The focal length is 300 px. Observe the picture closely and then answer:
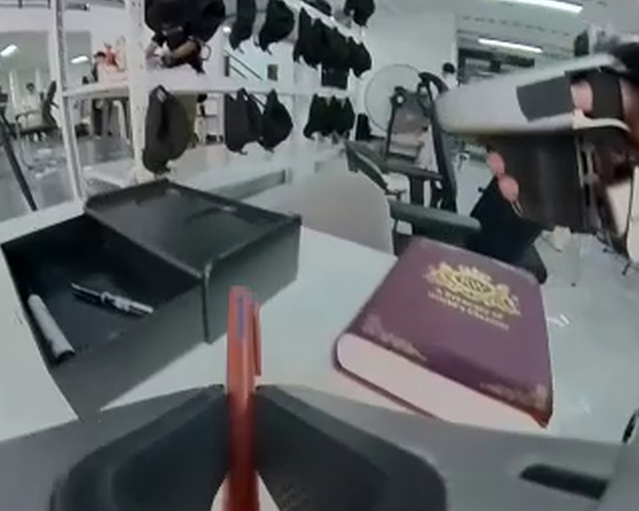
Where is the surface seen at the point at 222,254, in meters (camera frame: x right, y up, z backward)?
(-0.073, 0.000, -0.220)

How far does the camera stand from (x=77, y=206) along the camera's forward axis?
44.4 cm

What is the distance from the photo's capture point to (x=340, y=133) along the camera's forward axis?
80.06 inches

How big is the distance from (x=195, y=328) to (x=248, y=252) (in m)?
0.077

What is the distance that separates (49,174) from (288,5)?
2663 mm

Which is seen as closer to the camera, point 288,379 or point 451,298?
point 288,379

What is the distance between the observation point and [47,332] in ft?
0.610

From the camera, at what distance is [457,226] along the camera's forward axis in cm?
67.7

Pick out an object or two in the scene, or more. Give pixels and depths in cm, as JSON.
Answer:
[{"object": "red pen", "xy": [242, 475], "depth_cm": 9.7}]

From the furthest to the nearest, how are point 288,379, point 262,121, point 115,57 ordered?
point 262,121 → point 115,57 → point 288,379

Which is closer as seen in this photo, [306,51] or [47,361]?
[47,361]

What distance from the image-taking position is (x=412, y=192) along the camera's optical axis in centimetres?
122.3

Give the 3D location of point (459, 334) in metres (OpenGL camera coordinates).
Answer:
(0.109, -0.061, -0.234)

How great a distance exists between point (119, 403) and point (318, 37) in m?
1.722

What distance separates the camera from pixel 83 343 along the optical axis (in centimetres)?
20.3

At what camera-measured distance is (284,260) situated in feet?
1.006

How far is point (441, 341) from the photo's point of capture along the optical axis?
225 millimetres
